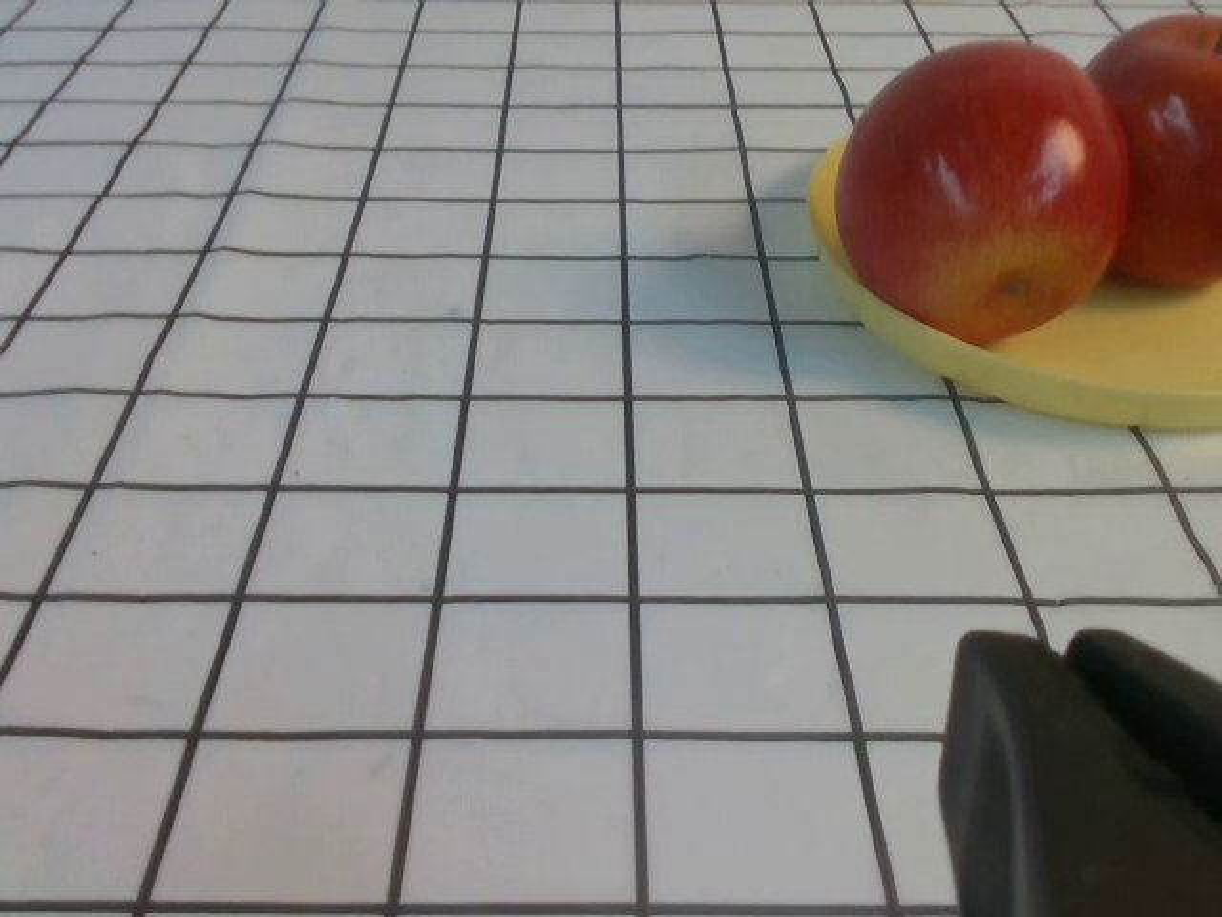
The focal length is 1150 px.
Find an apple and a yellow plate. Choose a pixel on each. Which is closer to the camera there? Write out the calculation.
Apple: at (982, 182), depth: about 30.4 cm
Yellow plate: at (1131, 358), depth: about 35.0 cm
Compare the depths: 30.4 < 35.0
Closer to the camera: apple
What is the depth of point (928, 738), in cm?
25.3
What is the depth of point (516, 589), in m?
0.285
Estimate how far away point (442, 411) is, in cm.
33.7
